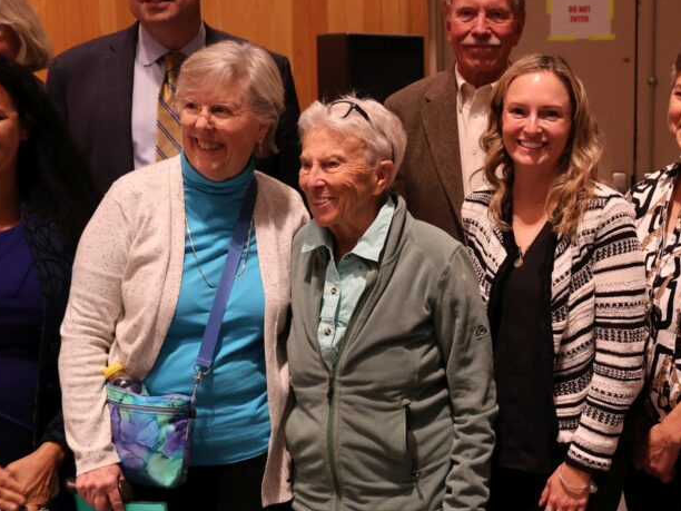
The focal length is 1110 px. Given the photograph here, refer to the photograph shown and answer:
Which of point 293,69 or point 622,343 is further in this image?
point 293,69

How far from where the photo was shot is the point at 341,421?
2.22 meters

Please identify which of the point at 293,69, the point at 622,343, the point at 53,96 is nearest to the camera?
the point at 622,343

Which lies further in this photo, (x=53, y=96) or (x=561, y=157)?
(x=53, y=96)

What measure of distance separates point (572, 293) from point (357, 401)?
48 centimetres

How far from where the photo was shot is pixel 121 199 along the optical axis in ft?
7.69

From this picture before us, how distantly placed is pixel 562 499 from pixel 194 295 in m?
0.86

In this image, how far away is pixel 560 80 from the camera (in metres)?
2.25

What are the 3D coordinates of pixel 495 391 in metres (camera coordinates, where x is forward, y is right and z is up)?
(2.25, 0.32, -0.28)

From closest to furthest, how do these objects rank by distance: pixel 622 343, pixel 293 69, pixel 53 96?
pixel 622 343 → pixel 53 96 → pixel 293 69

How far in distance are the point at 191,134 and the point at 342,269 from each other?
16.4 inches

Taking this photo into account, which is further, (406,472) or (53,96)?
(53,96)

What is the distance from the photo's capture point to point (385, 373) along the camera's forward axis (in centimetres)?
219

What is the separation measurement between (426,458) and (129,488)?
624mm

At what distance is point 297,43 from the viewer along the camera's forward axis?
18.2 ft

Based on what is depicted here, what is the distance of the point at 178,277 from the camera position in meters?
2.29

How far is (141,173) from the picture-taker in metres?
2.40

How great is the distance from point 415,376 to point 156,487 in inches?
23.4

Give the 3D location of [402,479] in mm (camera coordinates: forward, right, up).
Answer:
(2225, 124, -450)

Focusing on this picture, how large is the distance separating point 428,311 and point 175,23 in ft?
4.18

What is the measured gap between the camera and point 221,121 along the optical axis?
2.29m

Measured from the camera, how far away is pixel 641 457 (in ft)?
7.64

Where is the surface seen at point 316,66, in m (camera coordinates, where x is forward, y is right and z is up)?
(5.51, -0.12, 0.93)
